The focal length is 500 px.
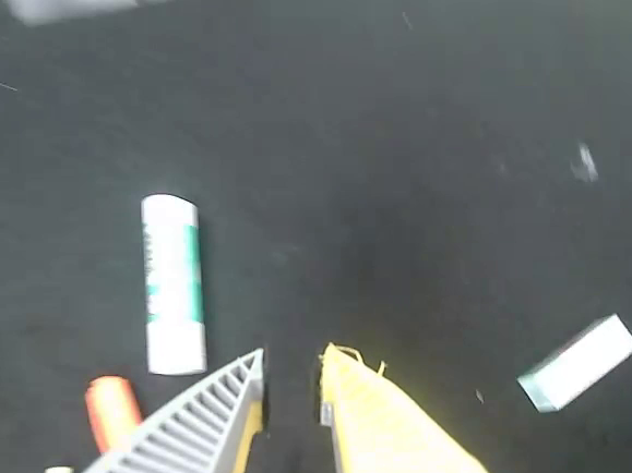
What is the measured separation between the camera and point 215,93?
0.846 feet

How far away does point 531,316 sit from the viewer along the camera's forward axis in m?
0.257

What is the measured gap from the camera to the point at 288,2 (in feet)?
0.924

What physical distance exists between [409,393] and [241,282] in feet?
0.311

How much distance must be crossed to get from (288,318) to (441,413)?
0.084 meters

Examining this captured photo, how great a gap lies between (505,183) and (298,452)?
17.4 cm

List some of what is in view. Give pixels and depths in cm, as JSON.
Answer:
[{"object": "green label", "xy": [173, 286], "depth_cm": 21.2}]

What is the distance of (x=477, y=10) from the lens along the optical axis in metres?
0.301

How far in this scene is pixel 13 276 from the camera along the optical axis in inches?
8.53

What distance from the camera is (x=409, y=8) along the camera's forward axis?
0.294m

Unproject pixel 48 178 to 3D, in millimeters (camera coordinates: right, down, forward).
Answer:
(-127, -28, 231)

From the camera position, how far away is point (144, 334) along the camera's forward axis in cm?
22.1

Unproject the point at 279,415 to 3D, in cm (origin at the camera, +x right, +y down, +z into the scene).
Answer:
(-1.6, 8.1, 22.2)

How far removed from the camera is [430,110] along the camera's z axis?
27.8 cm

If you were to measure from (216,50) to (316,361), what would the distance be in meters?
0.170
